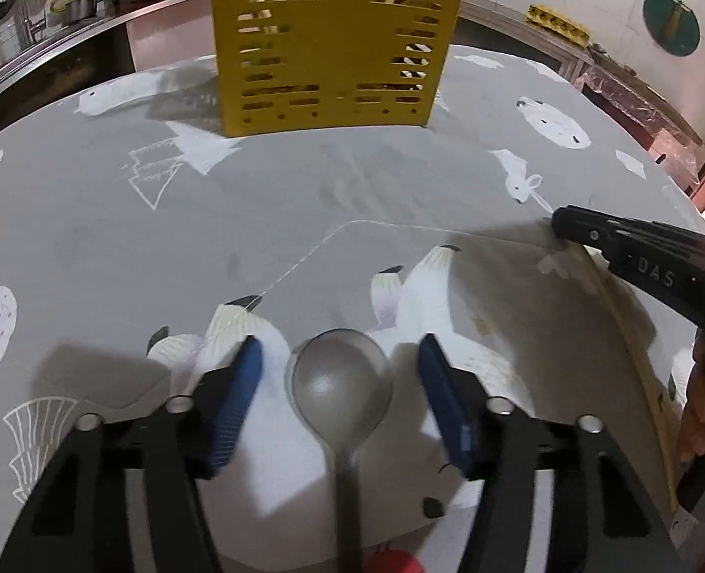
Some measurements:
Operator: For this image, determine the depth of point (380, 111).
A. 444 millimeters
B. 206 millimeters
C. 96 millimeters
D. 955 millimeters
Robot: B
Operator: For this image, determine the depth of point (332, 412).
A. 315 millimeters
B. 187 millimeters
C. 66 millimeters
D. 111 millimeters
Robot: D
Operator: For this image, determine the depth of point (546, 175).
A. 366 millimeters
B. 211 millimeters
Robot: B
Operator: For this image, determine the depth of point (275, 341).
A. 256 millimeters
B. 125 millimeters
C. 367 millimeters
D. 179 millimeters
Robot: B
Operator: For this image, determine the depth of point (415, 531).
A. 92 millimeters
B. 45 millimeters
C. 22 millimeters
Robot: A
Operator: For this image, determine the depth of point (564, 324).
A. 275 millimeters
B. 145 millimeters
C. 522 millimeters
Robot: B
